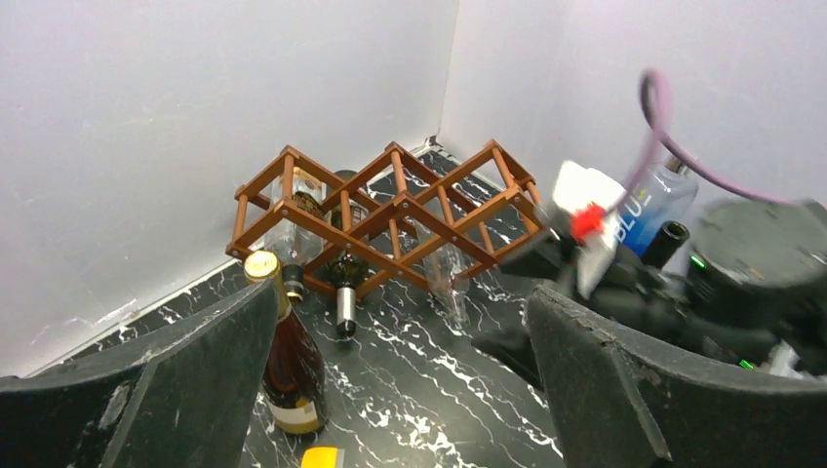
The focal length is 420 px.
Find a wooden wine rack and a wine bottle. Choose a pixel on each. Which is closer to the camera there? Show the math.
Wooden wine rack: pixel (391, 214), depth ≈ 57.2 cm
Wine bottle: pixel (345, 267), depth ≈ 66.1 cm
Comparison: 57.2 < 66.1
Closer to the camera: wooden wine rack
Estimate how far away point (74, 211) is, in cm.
54.4
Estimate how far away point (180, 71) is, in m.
0.548
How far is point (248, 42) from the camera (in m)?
0.593
